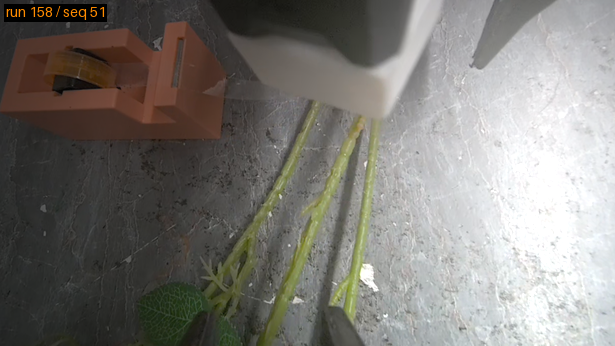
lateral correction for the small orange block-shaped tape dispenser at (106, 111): left by 84 mm
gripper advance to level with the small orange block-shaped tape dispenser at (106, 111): 104 mm
